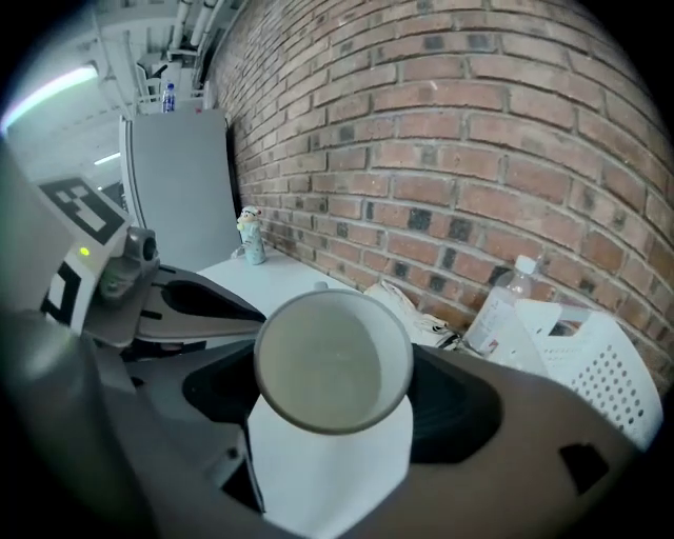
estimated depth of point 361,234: 0.382 m
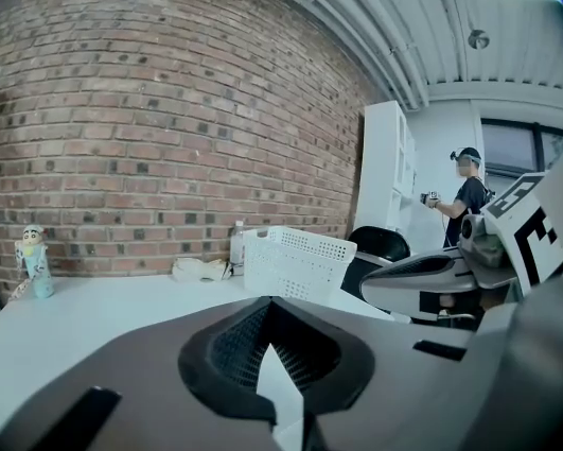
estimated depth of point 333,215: 1.109 m
